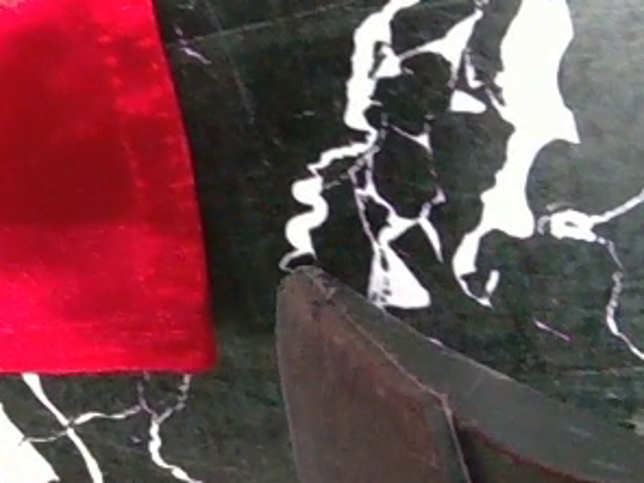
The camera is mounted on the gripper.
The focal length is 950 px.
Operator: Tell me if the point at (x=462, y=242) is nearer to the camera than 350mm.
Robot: Yes.
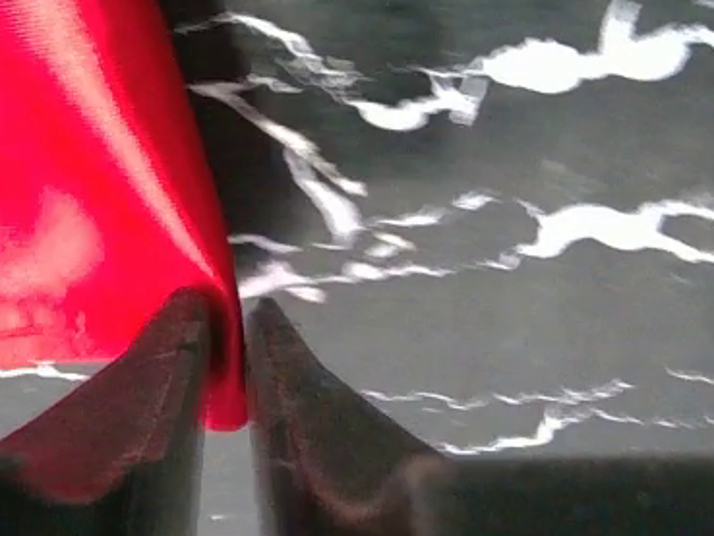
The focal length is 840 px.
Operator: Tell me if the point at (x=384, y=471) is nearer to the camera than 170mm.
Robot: Yes.
